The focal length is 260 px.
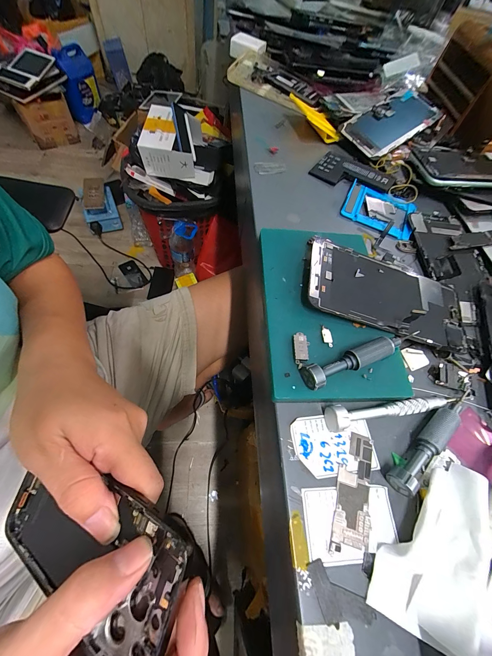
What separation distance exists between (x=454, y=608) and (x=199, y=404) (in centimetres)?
71.8

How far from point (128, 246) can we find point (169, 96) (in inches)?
38.40

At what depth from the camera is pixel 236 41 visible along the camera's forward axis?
1.434 feet

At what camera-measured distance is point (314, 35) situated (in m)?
0.407

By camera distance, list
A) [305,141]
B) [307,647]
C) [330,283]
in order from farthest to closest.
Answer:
1. [305,141]
2. [330,283]
3. [307,647]

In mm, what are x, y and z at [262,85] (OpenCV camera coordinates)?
(26, -380, 408)

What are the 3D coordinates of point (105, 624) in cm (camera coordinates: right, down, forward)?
(-8.0, 16.8, 14.7)

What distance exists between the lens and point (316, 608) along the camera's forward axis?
0.147 m

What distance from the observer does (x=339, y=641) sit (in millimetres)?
142

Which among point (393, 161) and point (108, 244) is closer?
point (393, 161)

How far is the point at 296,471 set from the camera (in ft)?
0.584

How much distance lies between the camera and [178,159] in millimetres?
734

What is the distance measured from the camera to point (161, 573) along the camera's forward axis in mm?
142

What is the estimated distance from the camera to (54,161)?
4.224 feet

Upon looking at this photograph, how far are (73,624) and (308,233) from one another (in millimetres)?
296

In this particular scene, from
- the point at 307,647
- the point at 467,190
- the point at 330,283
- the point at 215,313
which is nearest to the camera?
the point at 307,647

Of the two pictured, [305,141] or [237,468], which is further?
[237,468]

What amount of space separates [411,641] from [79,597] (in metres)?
0.177

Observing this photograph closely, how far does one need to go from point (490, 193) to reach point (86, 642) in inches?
21.28

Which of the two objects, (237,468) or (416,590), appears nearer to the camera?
(416,590)

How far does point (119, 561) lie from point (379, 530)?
155 mm

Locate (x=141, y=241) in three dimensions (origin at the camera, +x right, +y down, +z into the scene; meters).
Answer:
(-0.448, -0.371, 1.114)

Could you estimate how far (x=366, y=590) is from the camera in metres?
0.153
